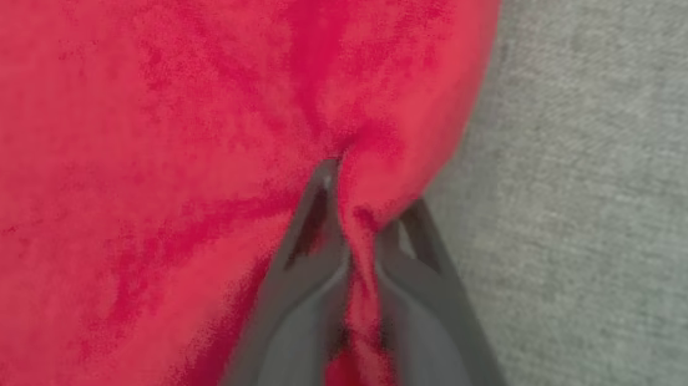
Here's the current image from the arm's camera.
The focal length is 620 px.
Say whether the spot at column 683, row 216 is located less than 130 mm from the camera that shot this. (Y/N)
Y.
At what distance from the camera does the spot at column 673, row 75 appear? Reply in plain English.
The spot at column 673, row 75 lies at roughly 103 mm from the camera.
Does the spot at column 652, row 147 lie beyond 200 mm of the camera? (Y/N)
N.
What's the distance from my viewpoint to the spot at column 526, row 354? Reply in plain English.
Measured from the camera, the spot at column 526, row 354 is 98 mm away.
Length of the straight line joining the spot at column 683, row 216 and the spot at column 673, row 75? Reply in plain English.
The actual distance between the spot at column 683, row 216 and the spot at column 673, row 75 is close to 24 mm.
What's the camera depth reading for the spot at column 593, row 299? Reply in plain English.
The image puts the spot at column 593, row 299 at a depth of 97 mm.
